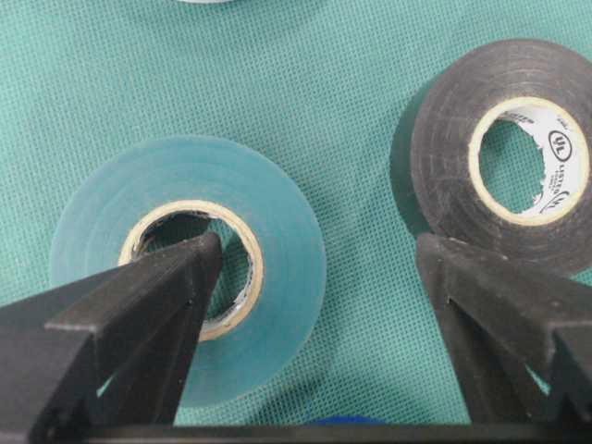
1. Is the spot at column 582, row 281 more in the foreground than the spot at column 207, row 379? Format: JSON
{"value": false}
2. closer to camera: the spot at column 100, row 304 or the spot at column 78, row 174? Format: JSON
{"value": "spot at column 100, row 304"}
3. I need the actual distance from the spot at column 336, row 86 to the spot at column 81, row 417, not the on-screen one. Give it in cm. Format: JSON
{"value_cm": 12.8}
